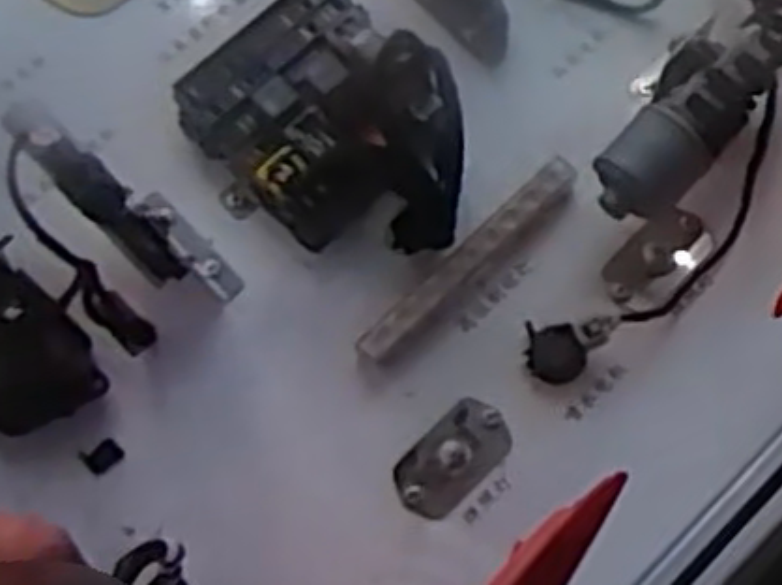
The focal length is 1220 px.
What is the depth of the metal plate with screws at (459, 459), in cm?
81.4
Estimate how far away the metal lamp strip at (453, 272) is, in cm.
84.4
